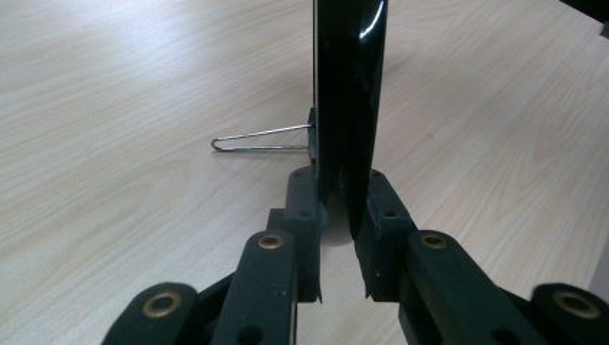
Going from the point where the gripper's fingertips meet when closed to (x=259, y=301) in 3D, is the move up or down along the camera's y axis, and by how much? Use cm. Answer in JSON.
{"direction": "down", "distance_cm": 1.6}

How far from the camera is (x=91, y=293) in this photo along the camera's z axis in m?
0.163

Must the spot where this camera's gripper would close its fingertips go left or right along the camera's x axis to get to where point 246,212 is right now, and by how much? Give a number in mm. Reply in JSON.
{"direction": "left", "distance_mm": 48}

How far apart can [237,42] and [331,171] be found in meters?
0.255

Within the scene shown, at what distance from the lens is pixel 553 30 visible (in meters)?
0.407

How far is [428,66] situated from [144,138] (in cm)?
27.6

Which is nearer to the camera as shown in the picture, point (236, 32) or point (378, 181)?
point (378, 181)

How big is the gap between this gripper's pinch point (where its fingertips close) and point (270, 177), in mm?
112

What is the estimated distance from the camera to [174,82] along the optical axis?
9.94 inches

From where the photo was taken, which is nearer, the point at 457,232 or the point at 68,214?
the point at 68,214

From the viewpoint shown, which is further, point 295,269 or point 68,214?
point 68,214

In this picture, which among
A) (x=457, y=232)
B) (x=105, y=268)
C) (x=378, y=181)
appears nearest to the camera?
(x=378, y=181)

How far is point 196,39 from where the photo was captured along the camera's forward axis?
0.285 meters

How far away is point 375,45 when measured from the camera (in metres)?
0.065

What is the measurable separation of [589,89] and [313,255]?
43.1 cm

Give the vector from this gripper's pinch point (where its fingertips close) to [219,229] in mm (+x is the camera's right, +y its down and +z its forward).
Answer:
(-63, 29, 81)

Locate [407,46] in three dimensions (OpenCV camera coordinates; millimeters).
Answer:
(112, -135, 333)

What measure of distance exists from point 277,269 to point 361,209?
0.031m

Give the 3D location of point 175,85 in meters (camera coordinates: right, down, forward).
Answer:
(-0.103, -0.070, 0.252)

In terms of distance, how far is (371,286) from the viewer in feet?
0.265

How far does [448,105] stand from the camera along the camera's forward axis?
0.292m

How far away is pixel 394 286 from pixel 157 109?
0.219 meters

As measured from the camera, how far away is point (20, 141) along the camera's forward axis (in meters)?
0.204

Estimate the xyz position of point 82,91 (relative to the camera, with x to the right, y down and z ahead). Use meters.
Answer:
(-0.167, -0.061, 0.234)

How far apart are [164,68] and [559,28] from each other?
498 mm

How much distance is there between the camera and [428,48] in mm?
339

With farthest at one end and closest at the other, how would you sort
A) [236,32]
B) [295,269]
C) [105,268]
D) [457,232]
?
[236,32] > [457,232] > [105,268] > [295,269]
